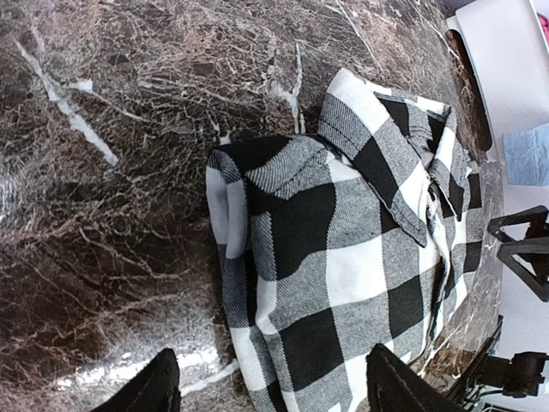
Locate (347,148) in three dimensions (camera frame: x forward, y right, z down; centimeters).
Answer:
(14.3, 4.1, -3.0)

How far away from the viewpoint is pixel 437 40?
0.35 m

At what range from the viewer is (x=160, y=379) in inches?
2.92

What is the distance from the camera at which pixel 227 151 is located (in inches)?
4.67

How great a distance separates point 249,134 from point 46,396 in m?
0.18

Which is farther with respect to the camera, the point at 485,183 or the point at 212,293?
the point at 485,183

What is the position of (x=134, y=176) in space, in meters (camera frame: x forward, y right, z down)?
(0.126, -0.061, -0.014)

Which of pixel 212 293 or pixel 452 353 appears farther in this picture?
pixel 452 353

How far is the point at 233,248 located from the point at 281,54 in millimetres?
129

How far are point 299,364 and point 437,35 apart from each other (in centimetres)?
47.5

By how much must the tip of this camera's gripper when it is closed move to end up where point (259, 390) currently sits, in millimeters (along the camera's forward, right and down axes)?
(41, -6, 41)

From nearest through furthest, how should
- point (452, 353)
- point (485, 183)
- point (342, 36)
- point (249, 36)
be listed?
point (249, 36) → point (342, 36) → point (452, 353) → point (485, 183)

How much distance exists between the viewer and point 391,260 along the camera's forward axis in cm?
16.1

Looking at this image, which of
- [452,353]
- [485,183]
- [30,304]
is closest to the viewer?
[30,304]

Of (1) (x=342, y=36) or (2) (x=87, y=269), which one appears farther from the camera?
(1) (x=342, y=36)

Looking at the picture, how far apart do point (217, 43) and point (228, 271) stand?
126mm

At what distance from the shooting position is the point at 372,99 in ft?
0.48

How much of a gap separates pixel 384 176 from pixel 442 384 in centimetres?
37.7

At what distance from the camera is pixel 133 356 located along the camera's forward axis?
12.1 cm

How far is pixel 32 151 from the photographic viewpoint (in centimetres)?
9.9

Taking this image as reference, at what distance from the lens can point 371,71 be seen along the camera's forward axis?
0.759ft

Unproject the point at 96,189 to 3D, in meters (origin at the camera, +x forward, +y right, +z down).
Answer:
(0.116, -0.076, -0.008)

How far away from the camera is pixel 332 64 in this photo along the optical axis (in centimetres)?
20.3

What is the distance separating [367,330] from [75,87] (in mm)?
201

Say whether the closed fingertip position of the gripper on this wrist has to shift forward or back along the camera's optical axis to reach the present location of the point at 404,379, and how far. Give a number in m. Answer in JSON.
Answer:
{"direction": "back", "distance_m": 0.027}

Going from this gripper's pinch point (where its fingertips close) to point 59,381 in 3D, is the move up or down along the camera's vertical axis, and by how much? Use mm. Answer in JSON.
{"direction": "down", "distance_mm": 29}

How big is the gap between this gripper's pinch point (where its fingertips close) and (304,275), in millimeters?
48
